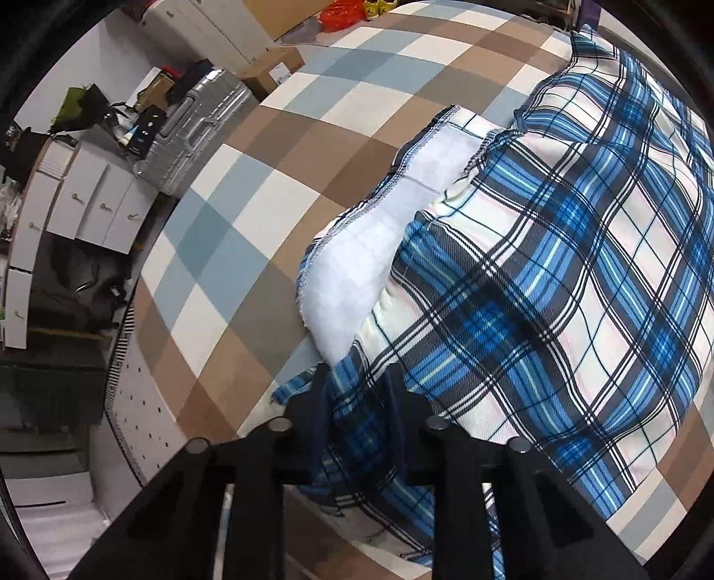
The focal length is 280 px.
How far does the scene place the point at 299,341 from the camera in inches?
6.39

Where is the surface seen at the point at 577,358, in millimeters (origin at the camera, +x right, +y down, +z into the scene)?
(95, 22, 90)

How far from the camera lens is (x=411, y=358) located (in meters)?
0.119

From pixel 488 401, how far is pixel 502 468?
52mm

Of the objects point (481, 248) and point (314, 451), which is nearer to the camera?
point (314, 451)

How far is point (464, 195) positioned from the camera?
12.6 cm

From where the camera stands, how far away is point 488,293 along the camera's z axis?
110mm

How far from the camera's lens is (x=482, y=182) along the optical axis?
0.407 feet

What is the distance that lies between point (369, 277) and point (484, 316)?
0.057 metres

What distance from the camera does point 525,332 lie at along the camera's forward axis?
4.05 inches

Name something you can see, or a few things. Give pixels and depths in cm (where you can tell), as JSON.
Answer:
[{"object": "large blue-and-white plaid cloth", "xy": [558, 277], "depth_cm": 9.7}, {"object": "checked bed cover", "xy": [268, 188]}, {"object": "silver suitcase", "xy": [197, 121]}]

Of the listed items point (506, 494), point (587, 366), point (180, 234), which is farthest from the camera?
point (180, 234)

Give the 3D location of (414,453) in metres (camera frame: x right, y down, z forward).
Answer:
(0.016, 0.040, 0.067)

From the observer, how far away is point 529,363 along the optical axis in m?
0.102

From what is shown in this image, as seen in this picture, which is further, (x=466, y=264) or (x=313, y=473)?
(x=466, y=264)

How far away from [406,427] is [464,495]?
0.031 metres

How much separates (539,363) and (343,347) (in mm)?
91

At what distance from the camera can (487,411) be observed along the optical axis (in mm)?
106
